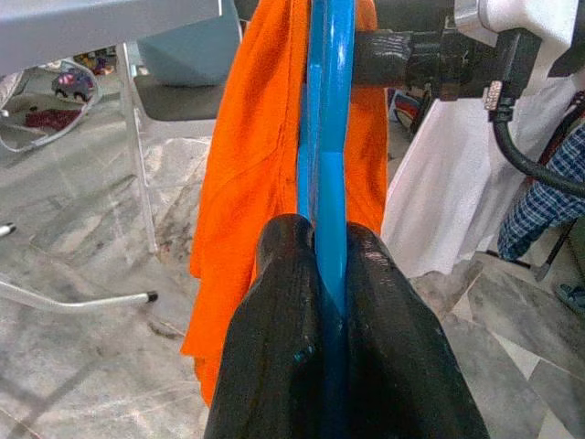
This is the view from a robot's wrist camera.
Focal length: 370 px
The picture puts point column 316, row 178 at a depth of 84 mm.
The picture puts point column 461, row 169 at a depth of 784 mm.
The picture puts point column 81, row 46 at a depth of 350 mm.
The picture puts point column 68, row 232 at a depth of 1064 mm.
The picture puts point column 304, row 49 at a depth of 130 mm.
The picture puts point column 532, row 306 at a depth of 1134 mm.
